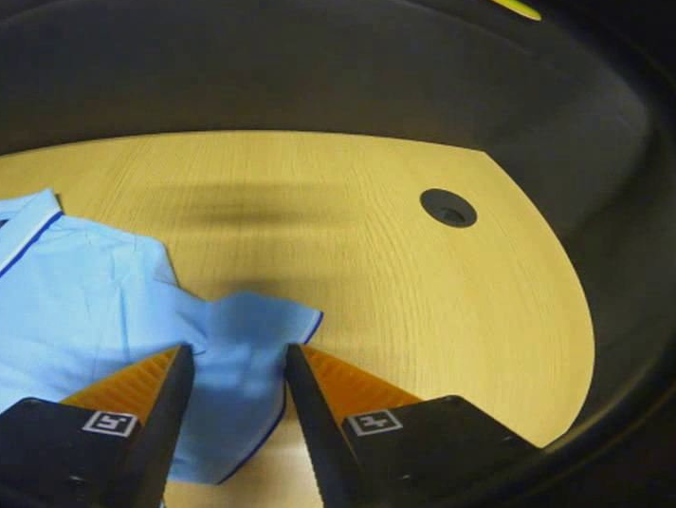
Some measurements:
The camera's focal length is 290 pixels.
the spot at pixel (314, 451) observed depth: 7.8 cm.
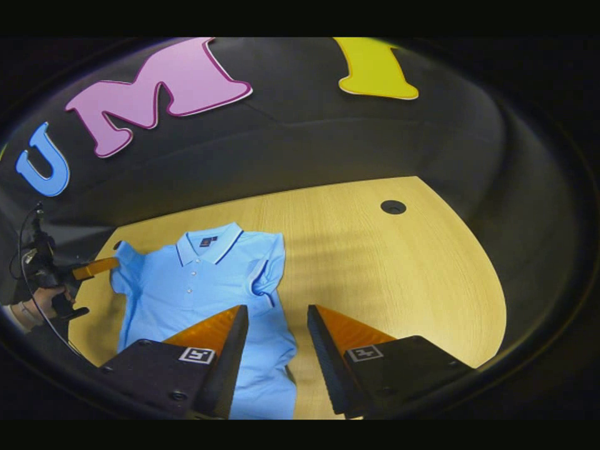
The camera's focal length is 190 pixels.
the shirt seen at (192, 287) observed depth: 31.1 cm.
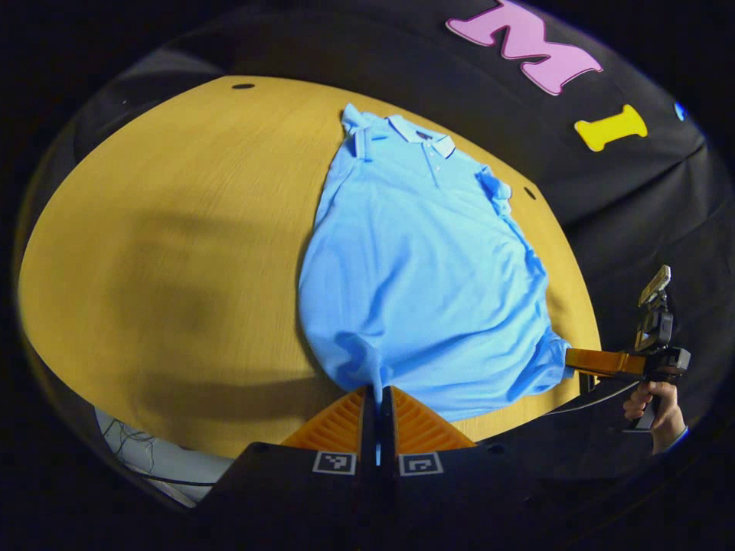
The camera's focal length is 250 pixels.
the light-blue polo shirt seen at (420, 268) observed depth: 24.0 cm.
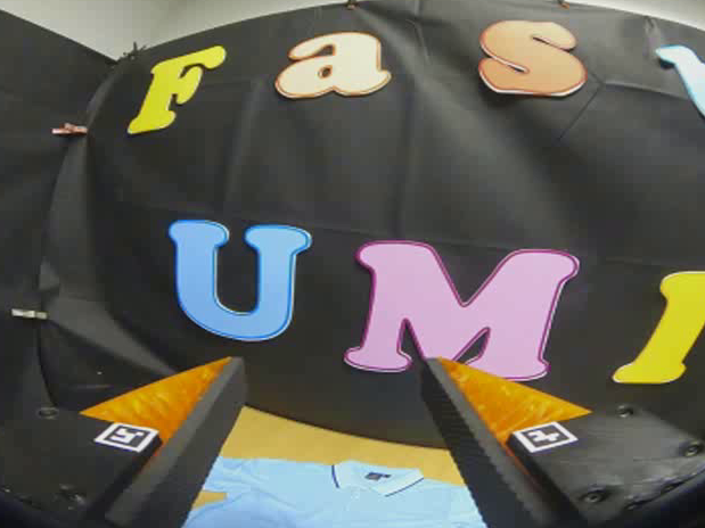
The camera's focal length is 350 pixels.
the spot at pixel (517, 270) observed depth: 49.5 cm.
